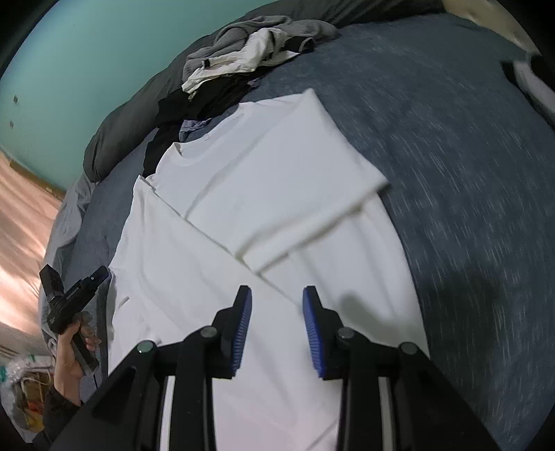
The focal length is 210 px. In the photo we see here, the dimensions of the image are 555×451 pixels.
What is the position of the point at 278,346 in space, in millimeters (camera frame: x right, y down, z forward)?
(2, 86, 151)

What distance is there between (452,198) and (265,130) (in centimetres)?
25.4

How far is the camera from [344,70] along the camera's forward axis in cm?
28.2

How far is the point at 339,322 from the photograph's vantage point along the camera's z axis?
3.31 inches

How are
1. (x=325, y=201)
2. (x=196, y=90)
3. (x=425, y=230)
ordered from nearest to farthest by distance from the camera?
(x=425, y=230) < (x=325, y=201) < (x=196, y=90)

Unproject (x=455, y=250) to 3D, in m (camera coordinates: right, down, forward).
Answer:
(0.135, 0.011, 0.117)

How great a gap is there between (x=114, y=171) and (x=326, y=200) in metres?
1.030

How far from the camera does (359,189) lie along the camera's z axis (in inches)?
6.49

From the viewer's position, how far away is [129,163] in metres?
0.653

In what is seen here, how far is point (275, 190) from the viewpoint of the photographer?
0.709 feet

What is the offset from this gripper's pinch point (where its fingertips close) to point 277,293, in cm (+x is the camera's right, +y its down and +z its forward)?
(0.0, 1.0, 4.2)

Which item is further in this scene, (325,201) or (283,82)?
(283,82)

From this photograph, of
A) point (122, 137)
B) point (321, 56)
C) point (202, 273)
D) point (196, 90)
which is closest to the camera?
point (202, 273)

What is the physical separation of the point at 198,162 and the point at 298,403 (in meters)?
0.363

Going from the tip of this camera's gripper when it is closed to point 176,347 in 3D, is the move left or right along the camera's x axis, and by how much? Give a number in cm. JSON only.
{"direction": "left", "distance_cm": 4.0}

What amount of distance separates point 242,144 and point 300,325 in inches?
10.15

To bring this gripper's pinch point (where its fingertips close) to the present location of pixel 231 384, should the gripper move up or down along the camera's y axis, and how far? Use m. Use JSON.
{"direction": "down", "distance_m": 0.095}

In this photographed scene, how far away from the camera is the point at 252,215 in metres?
0.216

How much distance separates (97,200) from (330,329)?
1164mm

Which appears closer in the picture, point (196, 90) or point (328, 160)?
point (328, 160)

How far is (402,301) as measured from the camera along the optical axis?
0.124m

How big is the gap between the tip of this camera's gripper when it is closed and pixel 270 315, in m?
0.046

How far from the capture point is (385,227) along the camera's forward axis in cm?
14.9

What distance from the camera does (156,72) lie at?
0.705 m

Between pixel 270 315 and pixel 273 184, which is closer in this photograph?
pixel 270 315

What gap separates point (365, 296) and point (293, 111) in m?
0.257

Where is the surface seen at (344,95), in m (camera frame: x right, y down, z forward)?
(0.099, -0.205, 0.247)
